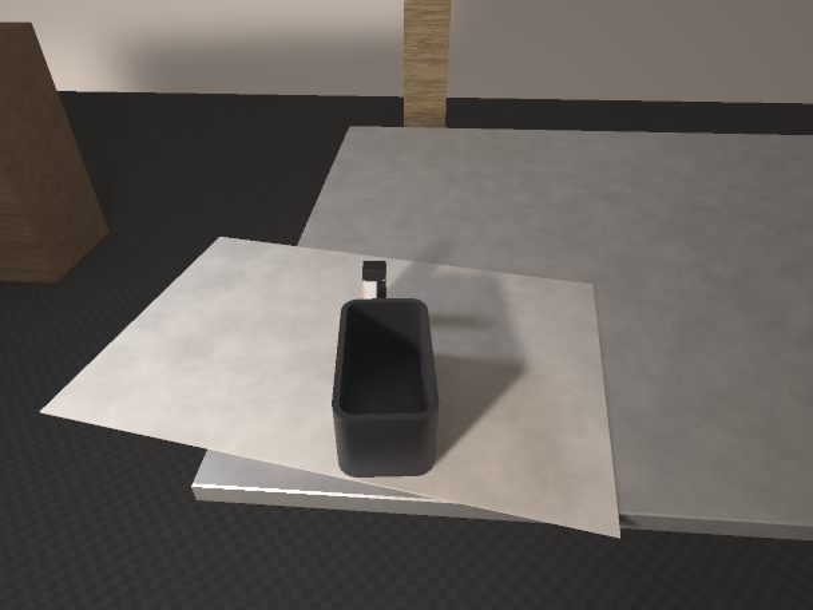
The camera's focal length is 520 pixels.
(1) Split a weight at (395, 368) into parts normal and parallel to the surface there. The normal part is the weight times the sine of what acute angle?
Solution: about 90°
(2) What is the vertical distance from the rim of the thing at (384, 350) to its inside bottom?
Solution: about 8.1 centimeters
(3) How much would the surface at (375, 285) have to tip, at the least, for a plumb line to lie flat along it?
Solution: about 0°
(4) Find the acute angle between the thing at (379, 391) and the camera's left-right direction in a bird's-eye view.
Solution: about 88°
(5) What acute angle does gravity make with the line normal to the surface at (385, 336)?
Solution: about 90°
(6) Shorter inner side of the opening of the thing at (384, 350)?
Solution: about 8.9 centimeters
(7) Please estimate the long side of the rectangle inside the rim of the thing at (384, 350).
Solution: about 17.5 centimeters
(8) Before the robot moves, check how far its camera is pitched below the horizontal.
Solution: about 37°
